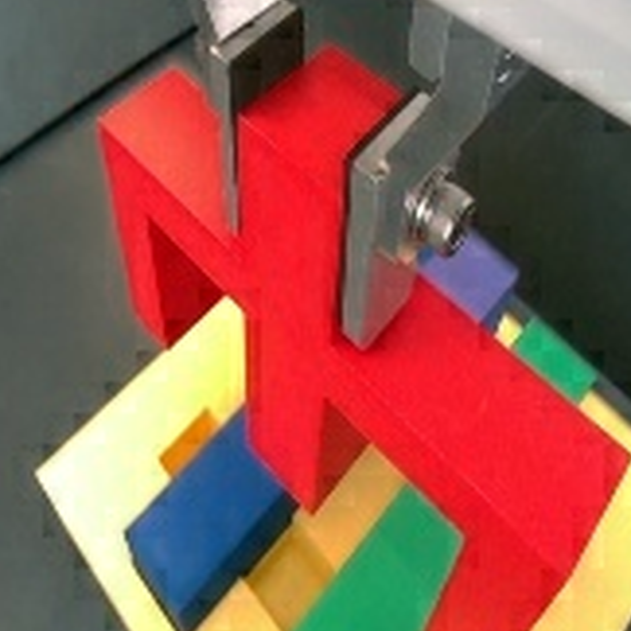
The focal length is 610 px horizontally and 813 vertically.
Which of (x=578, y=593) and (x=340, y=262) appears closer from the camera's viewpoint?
(x=340, y=262)

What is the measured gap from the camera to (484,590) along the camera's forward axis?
14.4 centimetres

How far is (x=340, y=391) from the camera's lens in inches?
6.00

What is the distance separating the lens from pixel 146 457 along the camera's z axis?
0.962ft

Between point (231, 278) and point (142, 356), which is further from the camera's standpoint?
point (142, 356)

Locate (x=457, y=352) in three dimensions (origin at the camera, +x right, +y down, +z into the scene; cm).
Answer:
(3.5, 0.7, 15.0)

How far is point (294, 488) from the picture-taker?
0.196 meters

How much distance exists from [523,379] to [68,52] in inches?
17.71

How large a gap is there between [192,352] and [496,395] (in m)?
0.209

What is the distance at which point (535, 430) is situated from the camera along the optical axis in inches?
5.54

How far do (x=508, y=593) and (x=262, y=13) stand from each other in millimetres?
113

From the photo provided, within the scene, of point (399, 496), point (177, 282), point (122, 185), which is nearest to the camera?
point (122, 185)

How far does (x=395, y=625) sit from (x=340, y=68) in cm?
16.3

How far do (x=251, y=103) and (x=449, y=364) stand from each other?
0.065m

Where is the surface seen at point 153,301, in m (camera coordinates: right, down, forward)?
(-0.057, -0.003, 0.213)

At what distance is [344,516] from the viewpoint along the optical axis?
28.5cm

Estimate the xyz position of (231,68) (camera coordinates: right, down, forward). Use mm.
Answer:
(-18, -39, 130)

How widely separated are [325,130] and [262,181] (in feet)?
0.053

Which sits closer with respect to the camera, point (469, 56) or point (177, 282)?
point (469, 56)

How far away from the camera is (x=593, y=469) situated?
0.137m

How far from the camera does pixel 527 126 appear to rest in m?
0.391

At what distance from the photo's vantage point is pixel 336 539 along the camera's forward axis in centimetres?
27.9

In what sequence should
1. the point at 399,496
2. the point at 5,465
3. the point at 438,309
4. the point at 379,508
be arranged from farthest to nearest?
1. the point at 5,465
2. the point at 379,508
3. the point at 399,496
4. the point at 438,309
